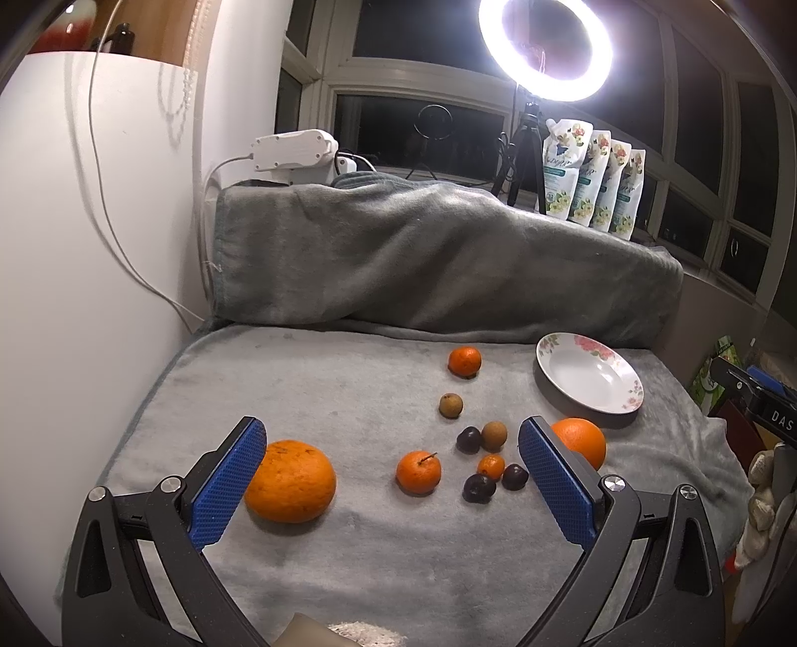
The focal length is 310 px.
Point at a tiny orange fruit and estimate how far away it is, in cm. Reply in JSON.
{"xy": [463, 360], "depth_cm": 35.9}
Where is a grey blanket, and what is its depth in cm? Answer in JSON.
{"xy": [388, 255], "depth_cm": 37.2}
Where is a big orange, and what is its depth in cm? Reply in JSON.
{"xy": [294, 482], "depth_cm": 17.7}
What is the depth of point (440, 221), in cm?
36.3
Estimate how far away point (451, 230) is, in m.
0.37
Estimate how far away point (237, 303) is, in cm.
37.6
